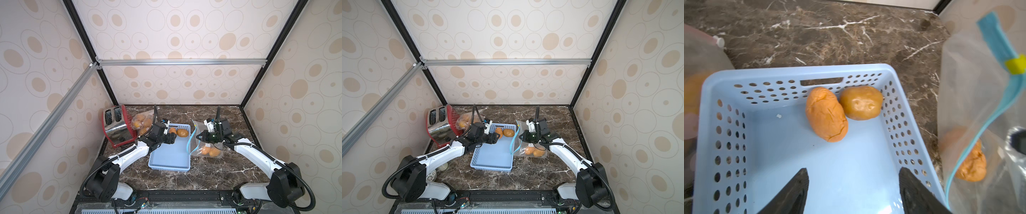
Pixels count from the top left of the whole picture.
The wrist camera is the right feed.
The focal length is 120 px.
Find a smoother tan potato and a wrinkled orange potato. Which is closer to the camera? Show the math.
Smoother tan potato: pixel (861, 103), depth ≈ 21.0 cm
Wrinkled orange potato: pixel (826, 114), depth ≈ 17.9 cm
Compare the depths: 17.9 < 21.0
Answer: wrinkled orange potato
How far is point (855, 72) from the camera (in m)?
0.20
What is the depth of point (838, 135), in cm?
18.5
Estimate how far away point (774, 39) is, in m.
0.26
